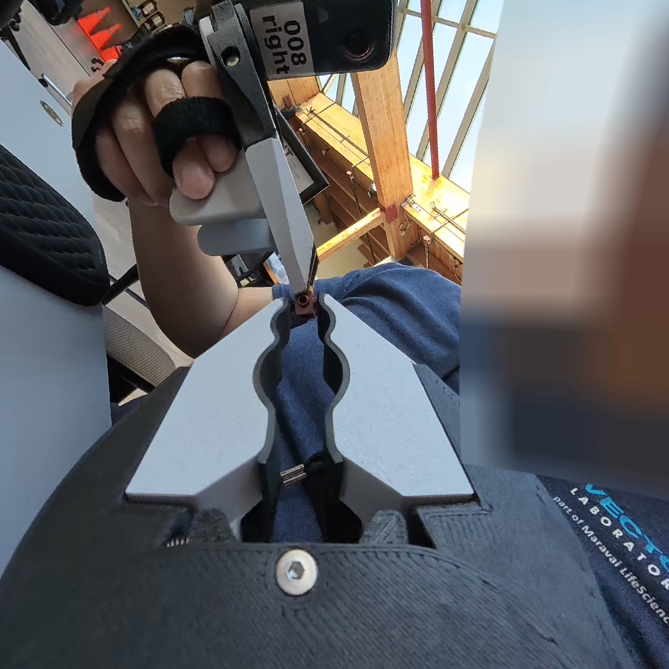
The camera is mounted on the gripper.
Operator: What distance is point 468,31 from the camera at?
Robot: 501.8 centimeters
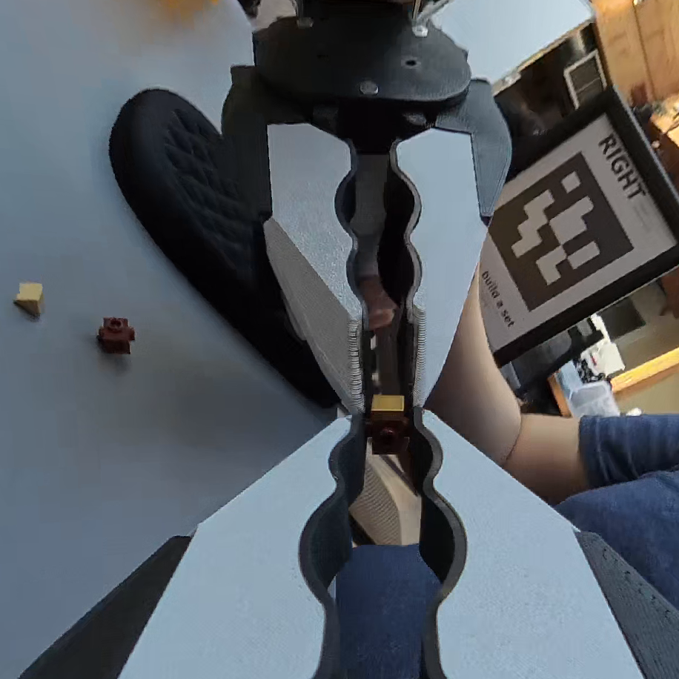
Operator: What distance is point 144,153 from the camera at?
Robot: 30.0 centimeters
